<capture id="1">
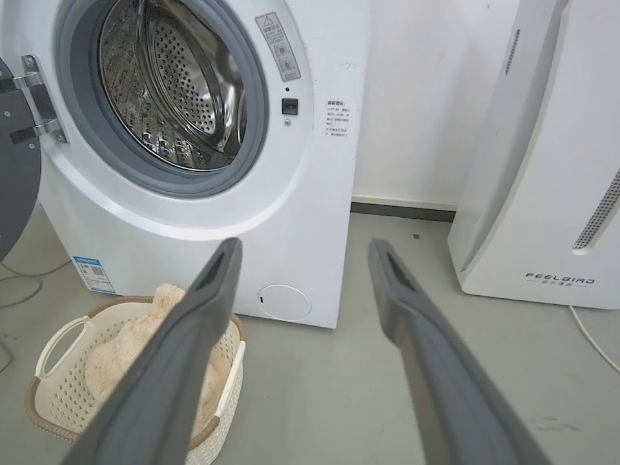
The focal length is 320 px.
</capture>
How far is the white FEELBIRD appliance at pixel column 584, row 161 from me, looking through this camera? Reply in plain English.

The distance between the lens and the white FEELBIRD appliance at pixel column 584, row 161 is 54.6 cm.

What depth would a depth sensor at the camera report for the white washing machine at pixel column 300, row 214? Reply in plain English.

The estimated depth of the white washing machine at pixel column 300, row 214 from the camera is 51.6 cm.

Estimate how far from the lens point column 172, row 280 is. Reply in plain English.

Point column 172, row 280 sits 67.2 cm from the camera.

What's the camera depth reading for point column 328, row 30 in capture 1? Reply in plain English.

The camera's distance to point column 328, row 30 in capture 1 comes out to 36.2 cm.

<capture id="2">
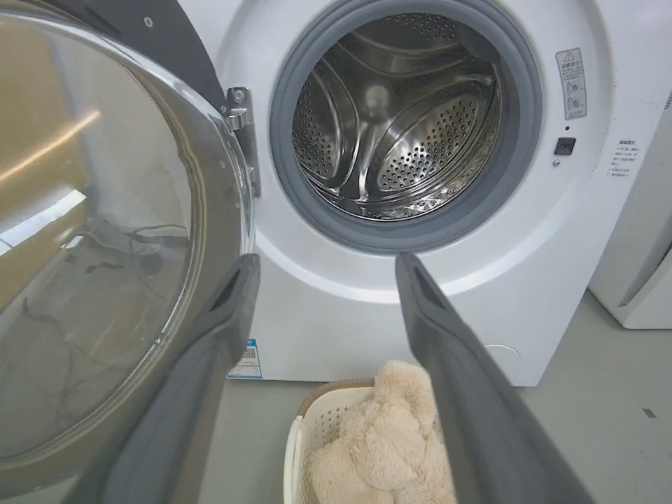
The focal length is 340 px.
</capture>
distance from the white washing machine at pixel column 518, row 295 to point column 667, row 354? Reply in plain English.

The distance of the white washing machine at pixel column 518, row 295 from point column 667, row 354 is about 53.4 cm.

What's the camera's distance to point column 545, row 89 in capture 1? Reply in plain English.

The camera sees point column 545, row 89 in capture 1 at a depth of 52.6 cm.

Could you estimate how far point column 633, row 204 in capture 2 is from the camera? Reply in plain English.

The z-distance from the camera to point column 633, row 204 in capture 2 is 75.0 cm.

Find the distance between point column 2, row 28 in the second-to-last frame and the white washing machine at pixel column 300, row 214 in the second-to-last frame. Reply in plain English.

distance from point column 2, row 28 in the second-to-last frame to the white washing machine at pixel column 300, row 214 in the second-to-last frame is roughly 51.9 cm

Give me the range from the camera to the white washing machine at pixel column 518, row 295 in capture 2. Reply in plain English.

The camera sees the white washing machine at pixel column 518, row 295 in capture 2 at a depth of 52.8 cm.

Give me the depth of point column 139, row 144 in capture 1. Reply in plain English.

Along the camera's viewing axis, point column 139, row 144 in capture 1 is 59.3 cm out.

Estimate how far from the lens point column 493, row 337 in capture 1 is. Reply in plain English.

Point column 493, row 337 in capture 1 appears at a camera distance of 70.6 cm.

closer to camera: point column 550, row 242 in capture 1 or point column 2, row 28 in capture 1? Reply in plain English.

In the depth comparison of point column 550, row 242 in capture 1 and point column 2, row 28 in capture 1, the closer one is point column 2, row 28 in capture 1.

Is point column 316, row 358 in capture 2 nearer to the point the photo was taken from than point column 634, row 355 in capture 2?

yes

